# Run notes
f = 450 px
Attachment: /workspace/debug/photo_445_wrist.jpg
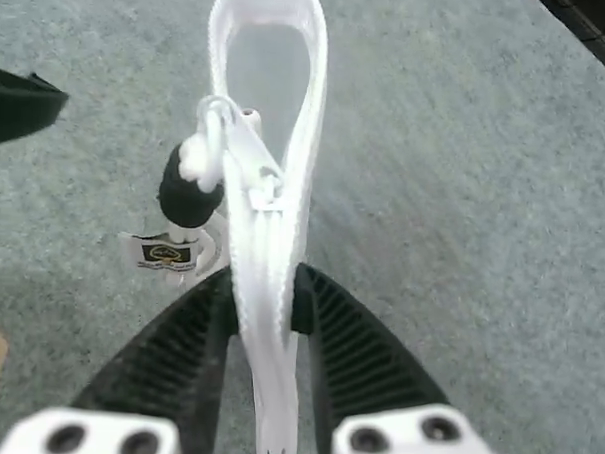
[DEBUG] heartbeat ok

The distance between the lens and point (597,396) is 33.6 centimetres.
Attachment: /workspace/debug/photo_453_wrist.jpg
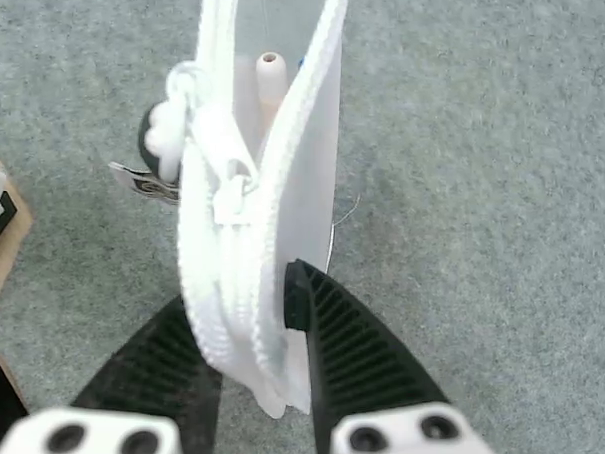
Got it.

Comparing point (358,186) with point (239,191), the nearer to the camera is point (239,191).
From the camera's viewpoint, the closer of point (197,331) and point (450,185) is point (197,331).
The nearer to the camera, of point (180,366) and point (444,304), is point (180,366).
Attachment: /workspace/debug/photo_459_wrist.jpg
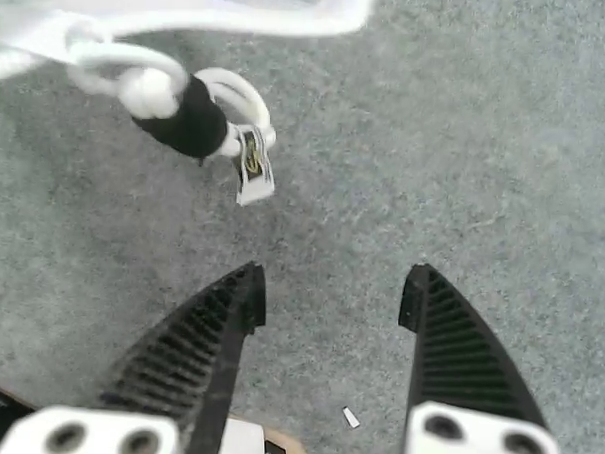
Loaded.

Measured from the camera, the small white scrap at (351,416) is 28.2 centimetres away.
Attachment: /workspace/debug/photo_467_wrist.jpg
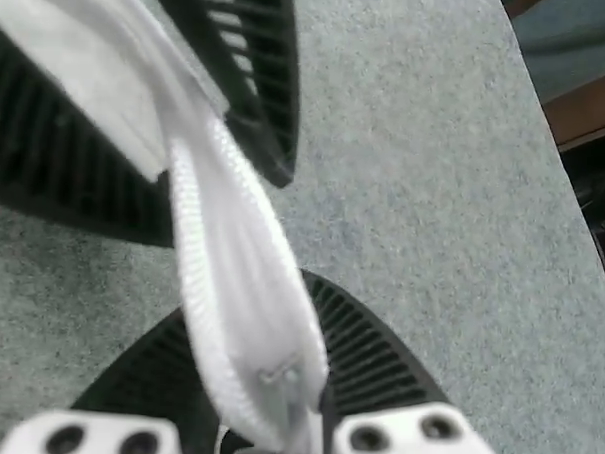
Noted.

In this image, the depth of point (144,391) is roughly 8.2 centimetres.
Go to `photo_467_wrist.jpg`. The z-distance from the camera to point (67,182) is 7.2 centimetres.
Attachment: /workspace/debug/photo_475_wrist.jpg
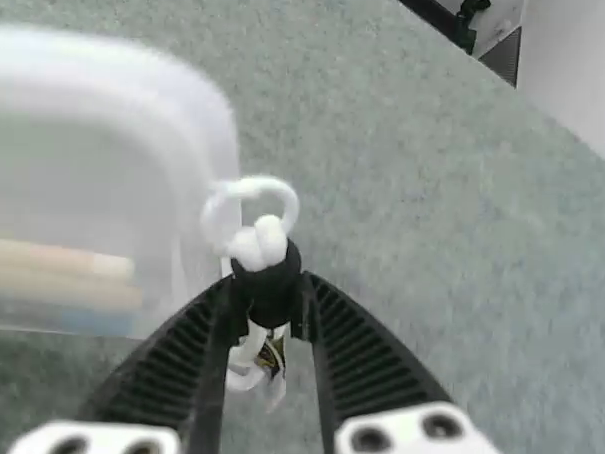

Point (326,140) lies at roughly 32.5 centimetres from the camera.
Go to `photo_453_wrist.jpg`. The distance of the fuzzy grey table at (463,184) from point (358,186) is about 7.8 centimetres.
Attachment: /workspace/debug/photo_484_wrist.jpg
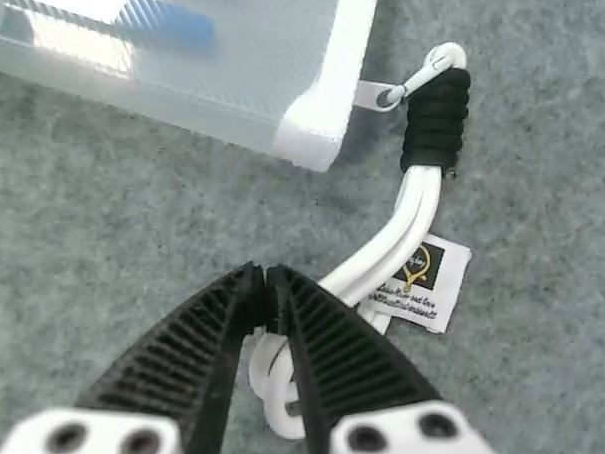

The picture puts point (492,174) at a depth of 15.1 centimetres.
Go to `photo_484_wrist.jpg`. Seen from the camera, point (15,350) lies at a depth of 13.0 centimetres.
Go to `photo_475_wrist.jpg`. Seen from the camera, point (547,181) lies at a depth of 43.1 centimetres.
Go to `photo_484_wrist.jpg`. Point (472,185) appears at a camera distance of 15.0 centimetres.
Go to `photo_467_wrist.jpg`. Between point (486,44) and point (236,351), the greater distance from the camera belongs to point (486,44).
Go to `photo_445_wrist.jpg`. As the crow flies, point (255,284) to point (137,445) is 5.4 centimetres.
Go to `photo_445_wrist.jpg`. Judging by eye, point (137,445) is 7.2 centimetres from the camera.
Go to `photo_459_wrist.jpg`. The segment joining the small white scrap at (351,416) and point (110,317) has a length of 15.7 centimetres.
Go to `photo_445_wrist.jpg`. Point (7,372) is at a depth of 27.6 centimetres.
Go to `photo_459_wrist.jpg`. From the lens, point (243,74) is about 27.1 centimetres away.
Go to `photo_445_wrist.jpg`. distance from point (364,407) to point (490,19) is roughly 37.8 centimetres
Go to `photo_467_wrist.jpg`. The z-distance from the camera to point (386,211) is 37.4 centimetres.
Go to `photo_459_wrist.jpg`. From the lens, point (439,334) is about 10.3 centimetres away.
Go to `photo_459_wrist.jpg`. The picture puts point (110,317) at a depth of 27.0 centimetres.
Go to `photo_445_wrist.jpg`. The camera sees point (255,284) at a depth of 12.1 centimetres.
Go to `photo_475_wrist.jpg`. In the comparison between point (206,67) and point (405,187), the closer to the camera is point (206,67).
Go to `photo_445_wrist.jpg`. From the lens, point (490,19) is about 37.0 centimetres away.
